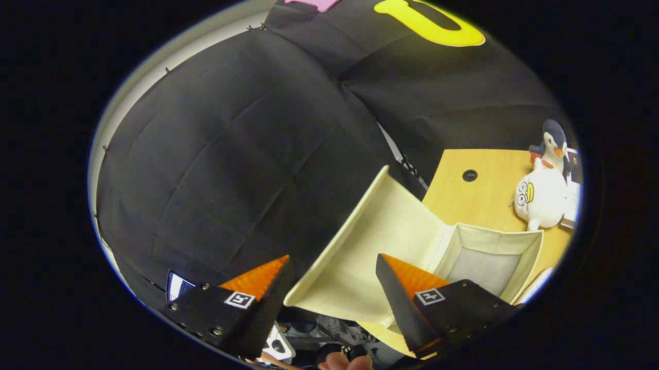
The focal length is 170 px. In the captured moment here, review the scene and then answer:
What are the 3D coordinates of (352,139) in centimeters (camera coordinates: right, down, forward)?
(8.3, -29.1, 77.3)

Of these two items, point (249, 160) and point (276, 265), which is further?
point (249, 160)

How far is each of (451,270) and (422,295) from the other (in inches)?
14.88

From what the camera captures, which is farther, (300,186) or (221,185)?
(300,186)

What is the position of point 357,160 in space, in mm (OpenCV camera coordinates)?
(109, -177, 805)

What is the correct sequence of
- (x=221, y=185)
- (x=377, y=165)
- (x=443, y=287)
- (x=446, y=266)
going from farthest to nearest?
(x=377, y=165) → (x=221, y=185) → (x=446, y=266) → (x=443, y=287)

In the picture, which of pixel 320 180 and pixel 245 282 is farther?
pixel 320 180

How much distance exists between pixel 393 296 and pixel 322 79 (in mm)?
902

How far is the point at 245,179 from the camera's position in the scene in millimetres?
575

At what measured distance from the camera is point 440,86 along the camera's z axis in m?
0.407

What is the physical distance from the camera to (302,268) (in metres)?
0.761

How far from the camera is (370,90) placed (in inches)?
26.52

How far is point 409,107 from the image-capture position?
617mm

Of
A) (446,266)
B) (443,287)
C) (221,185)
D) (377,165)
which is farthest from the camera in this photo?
(377,165)

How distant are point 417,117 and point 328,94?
0.433 metres

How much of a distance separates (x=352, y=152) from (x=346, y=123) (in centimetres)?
16.5

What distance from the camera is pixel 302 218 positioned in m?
0.713

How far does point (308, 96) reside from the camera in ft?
2.077

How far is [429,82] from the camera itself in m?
0.430

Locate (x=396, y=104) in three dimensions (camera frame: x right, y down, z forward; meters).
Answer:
(0.284, -0.470, 0.652)

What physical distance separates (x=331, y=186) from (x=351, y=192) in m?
0.115

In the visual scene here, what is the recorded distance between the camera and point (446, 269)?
0.273 metres

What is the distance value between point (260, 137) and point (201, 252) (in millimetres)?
602
